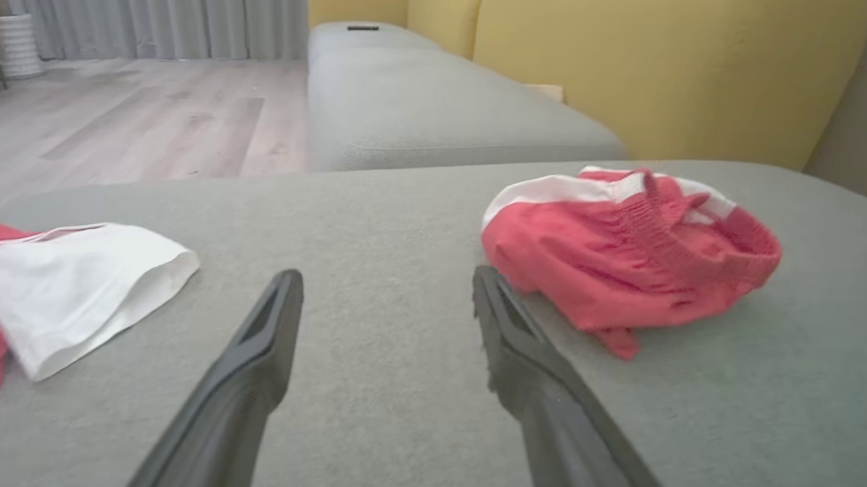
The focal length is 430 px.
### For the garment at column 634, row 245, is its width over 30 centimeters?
No.

